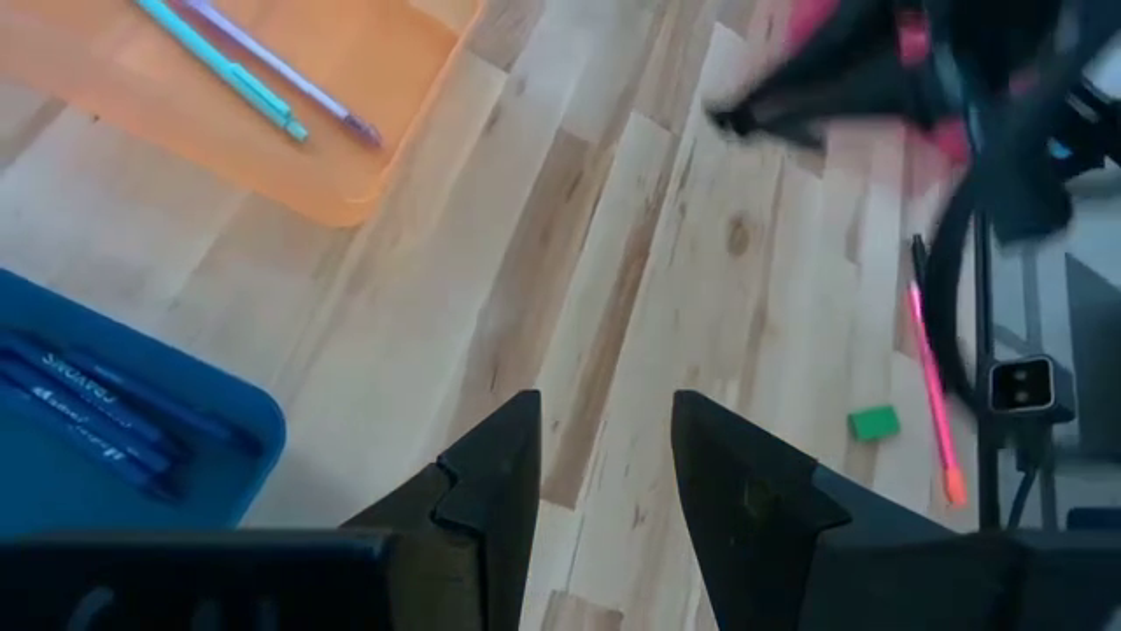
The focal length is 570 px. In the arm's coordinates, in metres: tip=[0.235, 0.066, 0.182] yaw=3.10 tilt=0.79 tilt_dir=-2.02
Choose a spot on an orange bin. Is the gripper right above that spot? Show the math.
Orange bin: at (88, 49)
Where the gripper would land: (437, 490)
Gap right in the image ≈ -0.192 m
Gap up in the image ≈ 0.206 m
Image right, in the arm's axes = (cos(yaw), sin(yaw)) = (cos(3.10), sin(3.10)) = (-0.999, 0.042)
Image up, in the arm's axes = (-sin(yaw), cos(yaw)) = (-0.042, -0.999)
Move = gap right × image right + gap up × image up = -0.192 × (-0.999, 0.042) + 0.206 × (-0.042, -0.999) = (0.183, -0.214) m
Target = tip + move = (0.235, 0.066) + (0.183, -0.214) = (0.418, -0.148) m
Length of the move = √(0.183² + (-0.214)²) = 0.282 m
Lined up (within 0.02 m)? 0.282 ≥ 0.02, so no
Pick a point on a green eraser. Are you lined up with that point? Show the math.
Green eraser: at (873, 421)
Where the gripper would land: (437, 490)
Gap right in the image ≈ 0.309 m
Gap up in the image ≈ 0.055 m
Image right, in the arm's axes = (cos(yaw), sin(yaw)) = (cos(3.10), sin(3.10)) = (-0.999, 0.042)
Image up, in the arm's axes = (-sin(yaw), cos(yaw)) = (-0.042, -0.999)
Move = gap right × image right + gap up × image up = 0.309 × (-0.999, 0.042) + 0.055 × (-0.042, -0.999) = (-0.311, -0.042) m
Target = tip + move = (0.235, 0.066) + (-0.311, -0.042) = (-0.076, 0.024) m
Length of the move = √((-0.311)² + (-0.042)²) = 0.314 m
Lined up (within 0.02 m)? 0.314 ≥ 0.02, so no
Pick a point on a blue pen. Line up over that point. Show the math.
Blue pen: at (235, 76)
Where the gripper would land: (437, 490)
Gap right in the image ≈ -0.126 m
Gap up in the image ≈ 0.207 m
Image right, in the arm's axes = (cos(yaw), sin(yaw)) = (cos(3.10), sin(3.10)) = (-0.999, 0.042)
Image up, in the arm's axes = (-sin(yaw), cos(yaw)) = (-0.042, -0.999)
Move = gap right × image right + gap up × image up = -0.126 × (-0.999, 0.042) + 0.207 × (-0.042, -0.999) = (0.117, -0.212) m
Target = tip + move = (0.235, 0.066) + (0.117, -0.212) = (0.352, -0.146) m
Length of the move = √(0.117² + (-0.212)²) = 0.242 m
Lined up to begin with (within 0.02 m)? 0.242 ≥ 0.02, so no
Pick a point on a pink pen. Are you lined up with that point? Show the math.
Pink pen: at (948, 454)
Where the gripper would land: (437, 490)
Gap right in the image ≈ 0.382 m
Gap up in the image ≈ 0.035 m
Image right, in the arm's axes = (cos(yaw), sin(yaw)) = (cos(3.10), sin(3.10)) = (-0.999, 0.042)
Image up, in the arm's axes = (-sin(yaw), cos(yaw)) = (-0.042, -0.999)
Move = gap right × image right + gap up × image up = 0.382 × (-0.999, 0.042) + 0.035 × (-0.042, -0.999) = (-0.383, -0.019) m
Target = tip + move = (0.235, 0.066) + (-0.383, -0.019) = (-0.148, 0.047) m
Length of the move = √((-0.383)² + (-0.019)²) = 0.383 m
Lined up (within 0.02 m)? 0.383 ≥ 0.02, so no
